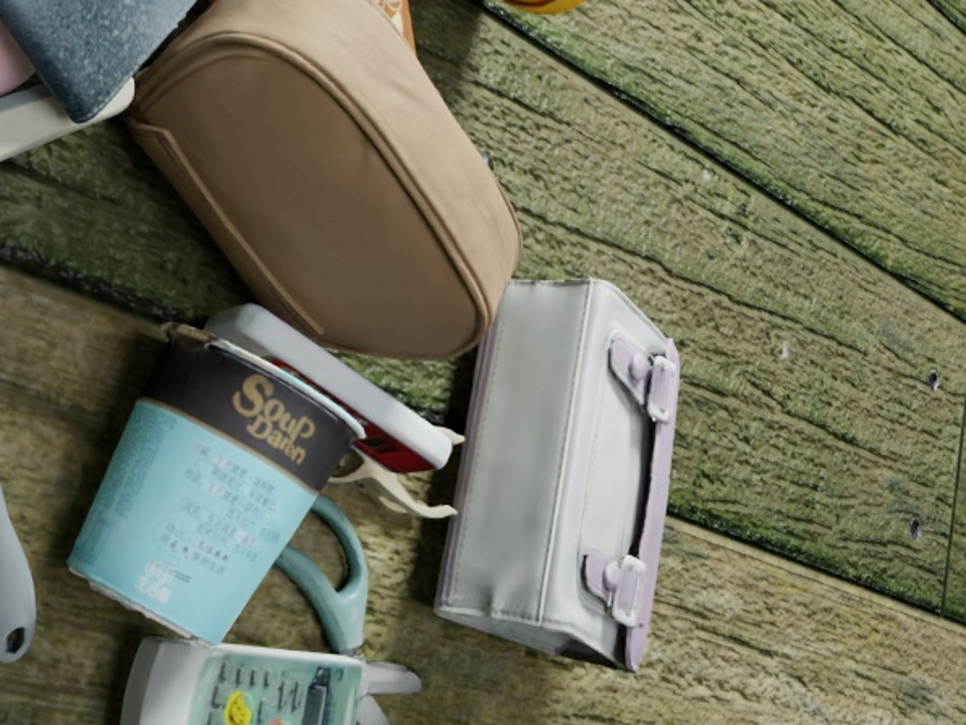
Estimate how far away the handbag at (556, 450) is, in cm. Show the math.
Opposite edges: (599, 278), (536, 650)
Real span across the line of sight: about 21.9 cm
Apparent span = sqrt((599 - 536)^2 + (650 - 278)^2) = 377 px
Focal length: about 1480 px
Depth = focal length * real span / apparent span = 1480 * 21.9 / 377 = 86.0 cm
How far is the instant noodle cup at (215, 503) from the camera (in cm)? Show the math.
Opposite edges: (272, 364), (139, 614)
Real span across the line of sight: about 13.1 cm
Apparent span = sqrt((272 - 139)^2 + (614 - 364)^2) = 283 px
Depth = focal length * real span / apparent span = 1480 * 13.1 / 283 = 68.5 cm
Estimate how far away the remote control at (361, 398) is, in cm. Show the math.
Opposite edges: (216, 315), (443, 467)
Real span across the line of sight: about 13.7 cm
Apparent span = sqrt((443 - 216)^2 + (467 - 315)^2) = 273 px
Depth = focal length * real span / apparent span = 1480 * 13.7 / 273 = 74.3 cm
